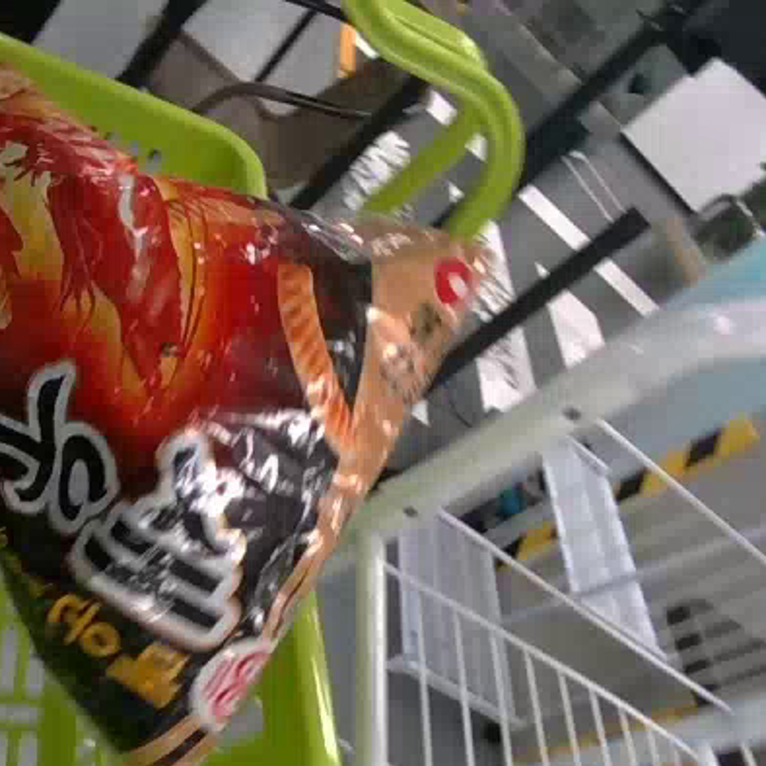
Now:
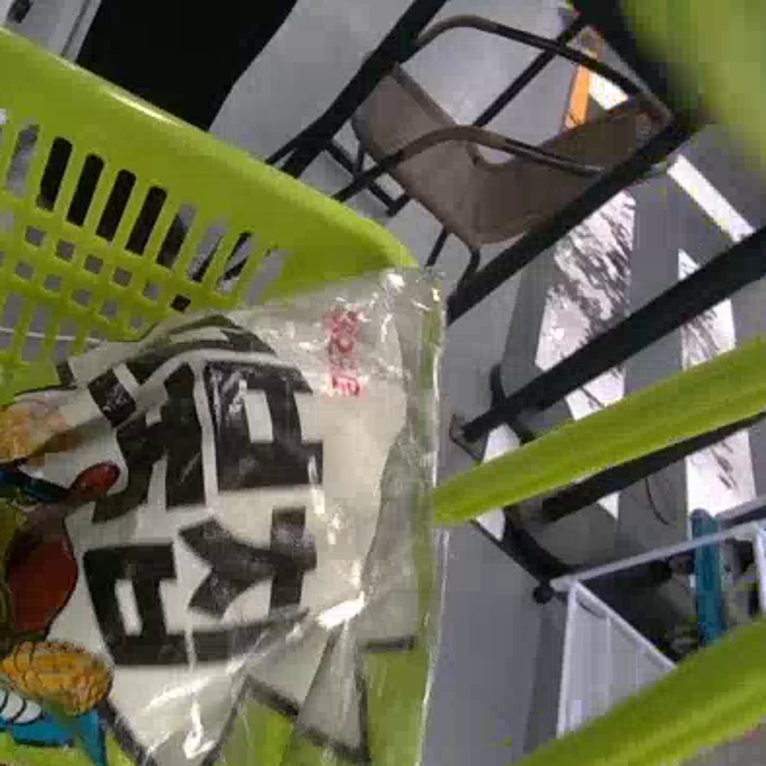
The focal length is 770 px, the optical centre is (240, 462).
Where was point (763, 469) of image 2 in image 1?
[540, 370]
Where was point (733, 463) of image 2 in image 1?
[517, 368]
